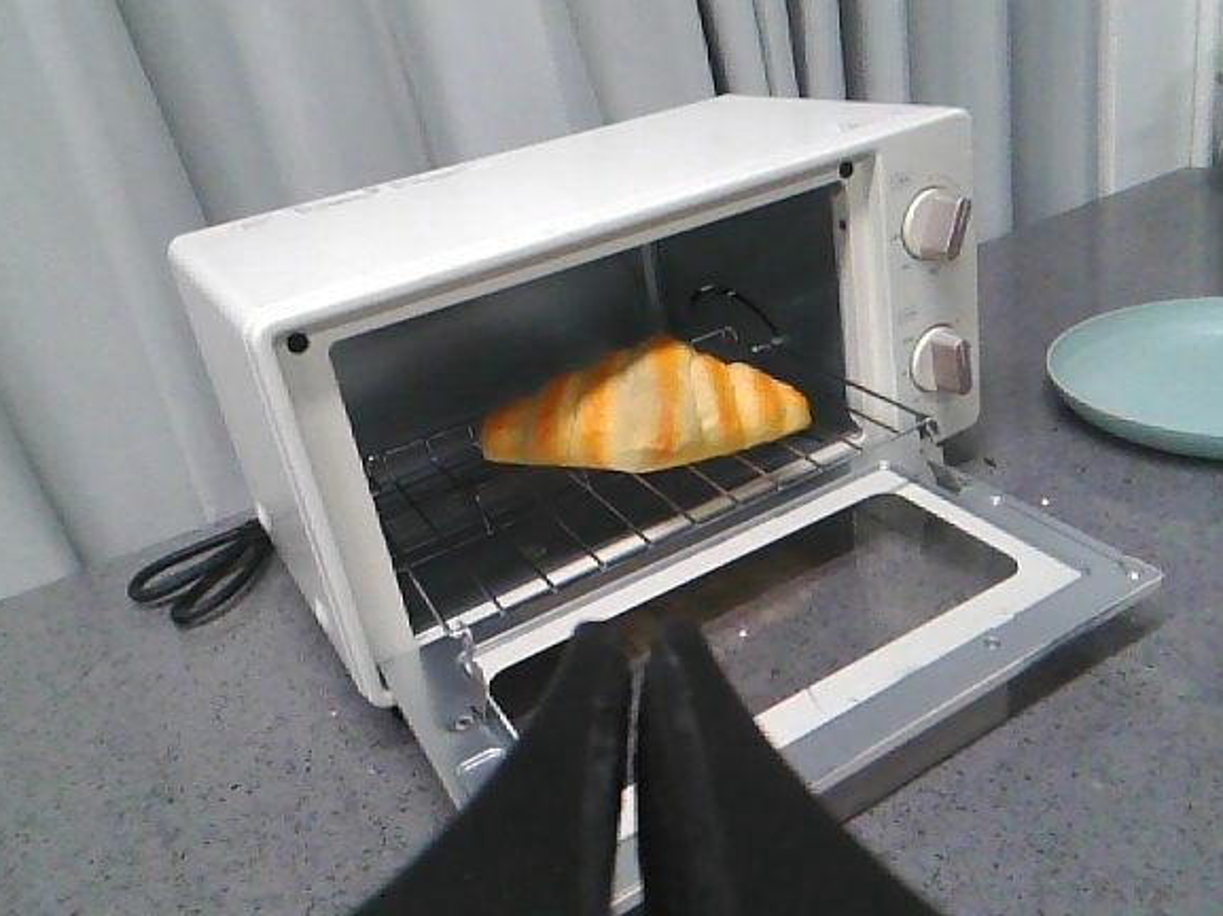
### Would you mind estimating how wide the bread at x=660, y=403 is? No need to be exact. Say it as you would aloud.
Six centimetres.

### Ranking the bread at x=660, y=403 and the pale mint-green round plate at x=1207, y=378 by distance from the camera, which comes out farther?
The pale mint-green round plate.

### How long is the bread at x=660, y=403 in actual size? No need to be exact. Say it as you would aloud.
Fourteen centimetres.

